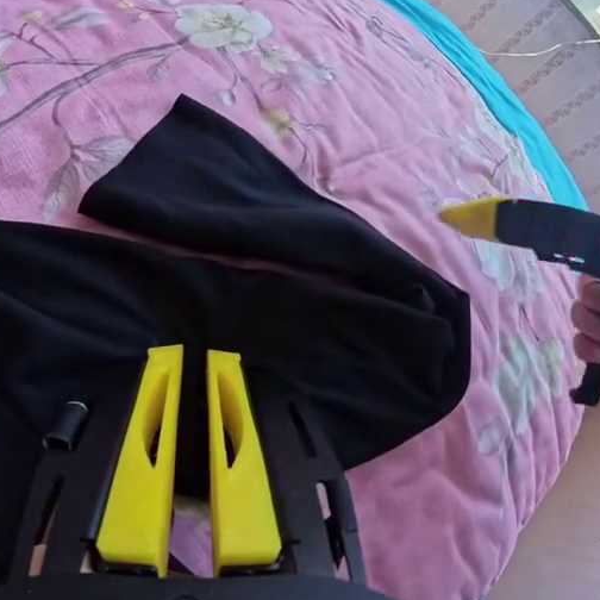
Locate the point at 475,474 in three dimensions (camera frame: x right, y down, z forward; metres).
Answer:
(0.234, 0.202, 0.366)

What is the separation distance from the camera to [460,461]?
1.167 feet

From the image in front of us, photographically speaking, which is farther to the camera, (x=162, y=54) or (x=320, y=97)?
(x=320, y=97)

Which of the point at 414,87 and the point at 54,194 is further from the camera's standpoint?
the point at 414,87

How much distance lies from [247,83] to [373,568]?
555 millimetres

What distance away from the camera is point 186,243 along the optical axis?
0.865ft

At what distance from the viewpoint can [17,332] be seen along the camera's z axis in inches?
7.00

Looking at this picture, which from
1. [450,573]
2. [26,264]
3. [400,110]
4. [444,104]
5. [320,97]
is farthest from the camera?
[444,104]

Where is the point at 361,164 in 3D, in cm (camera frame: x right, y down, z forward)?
(8.4, -17.1, 42.0)

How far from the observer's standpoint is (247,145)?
323 millimetres

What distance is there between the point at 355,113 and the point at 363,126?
2.3 cm

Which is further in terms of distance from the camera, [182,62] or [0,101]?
[182,62]

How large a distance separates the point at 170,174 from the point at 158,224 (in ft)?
0.18

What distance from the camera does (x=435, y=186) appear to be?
0.48m

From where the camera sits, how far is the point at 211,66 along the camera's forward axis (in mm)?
350

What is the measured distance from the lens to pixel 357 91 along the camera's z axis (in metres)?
0.47

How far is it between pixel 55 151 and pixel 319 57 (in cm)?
41.1

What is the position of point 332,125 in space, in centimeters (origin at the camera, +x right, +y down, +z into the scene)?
(5.3, -22.4, 41.4)

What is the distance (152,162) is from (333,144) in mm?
228

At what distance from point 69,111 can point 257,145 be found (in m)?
0.19

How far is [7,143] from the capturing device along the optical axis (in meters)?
0.21

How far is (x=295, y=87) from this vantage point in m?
0.41

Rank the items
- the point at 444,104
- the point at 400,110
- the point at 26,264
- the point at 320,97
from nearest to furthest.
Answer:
the point at 26,264
the point at 320,97
the point at 400,110
the point at 444,104
